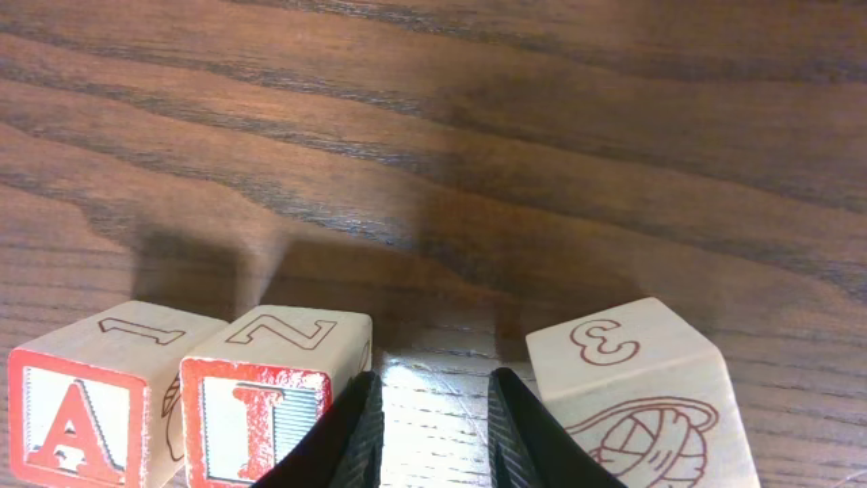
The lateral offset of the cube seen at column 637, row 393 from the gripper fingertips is 3.5 centimeters to the right.
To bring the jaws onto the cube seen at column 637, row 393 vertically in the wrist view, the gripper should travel 1.8 centimeters up.
